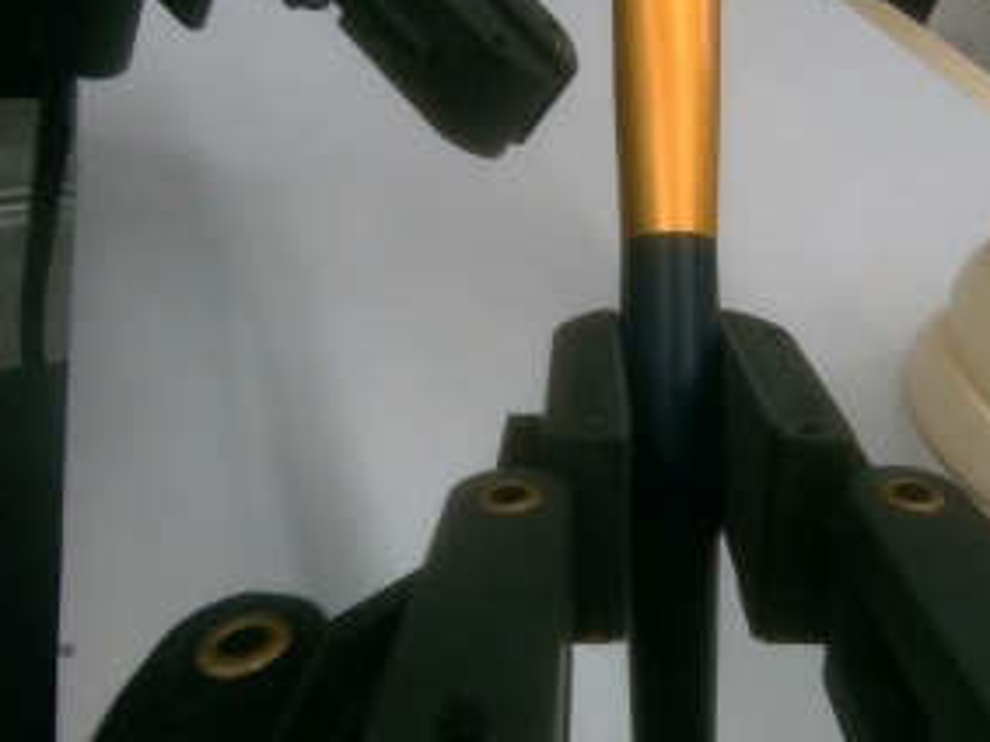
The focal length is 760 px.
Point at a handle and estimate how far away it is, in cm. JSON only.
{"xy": [676, 344], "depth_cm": 8.7}
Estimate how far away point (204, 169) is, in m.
0.307
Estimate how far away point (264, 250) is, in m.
0.282
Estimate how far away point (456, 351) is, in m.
0.264
